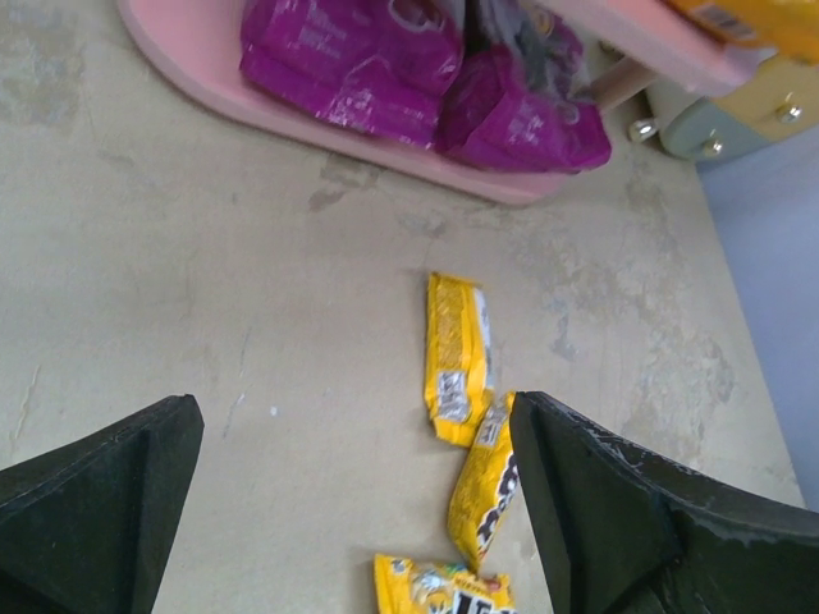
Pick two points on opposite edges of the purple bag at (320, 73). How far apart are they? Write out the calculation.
True size ≈ 13.1 cm
Endpoints: (243, 73), (457, 73)
Apparent size = 457 − 243 = 214 px
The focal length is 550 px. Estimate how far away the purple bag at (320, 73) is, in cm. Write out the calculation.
Depth = focal length × true size ÷ apparent size = 550 × 13.1 ÷ 214 = 33.7 cm
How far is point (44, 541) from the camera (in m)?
0.08
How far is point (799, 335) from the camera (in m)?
0.67
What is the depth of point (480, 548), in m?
0.35
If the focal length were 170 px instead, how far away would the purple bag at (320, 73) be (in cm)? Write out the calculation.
Depth = focal length × true size ÷ apparent size = 170 × 13.1 ÷ 214 = 10.4 cm
